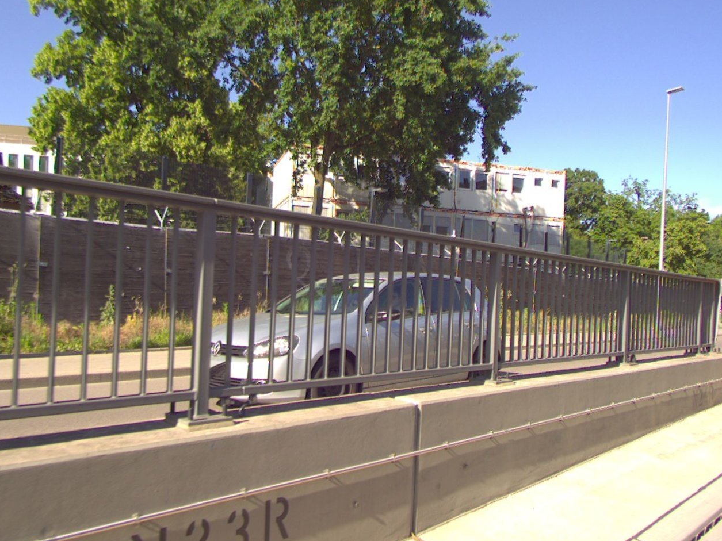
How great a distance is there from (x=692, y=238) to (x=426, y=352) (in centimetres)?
5020

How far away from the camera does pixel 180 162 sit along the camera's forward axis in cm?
3339

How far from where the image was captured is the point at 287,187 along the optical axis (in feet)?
104

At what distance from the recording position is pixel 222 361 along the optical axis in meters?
5.88

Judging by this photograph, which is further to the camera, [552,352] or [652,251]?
[652,251]

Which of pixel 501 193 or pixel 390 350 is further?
pixel 501 193

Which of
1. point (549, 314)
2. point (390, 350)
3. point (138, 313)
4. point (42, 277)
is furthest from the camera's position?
point (138, 313)

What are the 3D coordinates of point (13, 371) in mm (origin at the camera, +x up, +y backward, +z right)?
(-1206, -6757, -4339)

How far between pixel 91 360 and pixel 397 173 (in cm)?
2624

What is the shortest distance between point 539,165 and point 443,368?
31393mm

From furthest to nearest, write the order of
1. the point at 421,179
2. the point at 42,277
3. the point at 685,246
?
the point at 685,246, the point at 421,179, the point at 42,277

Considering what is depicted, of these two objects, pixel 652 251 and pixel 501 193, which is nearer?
pixel 501 193

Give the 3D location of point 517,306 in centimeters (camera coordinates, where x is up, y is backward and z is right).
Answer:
(-27, -451, 119)

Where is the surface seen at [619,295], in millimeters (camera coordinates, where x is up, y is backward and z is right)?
(-243, -5984, 2574)

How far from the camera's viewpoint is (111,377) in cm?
732

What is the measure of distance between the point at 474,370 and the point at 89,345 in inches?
245

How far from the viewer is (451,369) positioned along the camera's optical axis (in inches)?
260

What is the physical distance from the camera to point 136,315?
1048cm

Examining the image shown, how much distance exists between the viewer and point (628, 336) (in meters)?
6.09

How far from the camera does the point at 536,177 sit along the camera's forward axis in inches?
1395

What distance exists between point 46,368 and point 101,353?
5.34ft

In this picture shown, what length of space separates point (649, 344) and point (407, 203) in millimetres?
20564

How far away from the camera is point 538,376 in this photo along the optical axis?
8.73 metres
